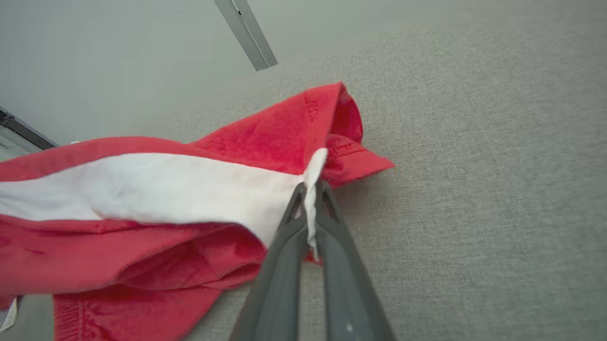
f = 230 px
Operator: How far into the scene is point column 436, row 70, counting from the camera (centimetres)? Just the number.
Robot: 20.5
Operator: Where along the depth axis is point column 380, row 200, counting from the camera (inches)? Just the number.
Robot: 6.0
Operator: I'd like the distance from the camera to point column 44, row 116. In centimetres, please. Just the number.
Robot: 87.0
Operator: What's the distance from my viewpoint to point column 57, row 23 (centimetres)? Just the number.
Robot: 61.3
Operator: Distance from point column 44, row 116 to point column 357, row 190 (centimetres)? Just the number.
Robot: 129.9
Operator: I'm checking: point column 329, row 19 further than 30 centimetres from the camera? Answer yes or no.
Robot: yes
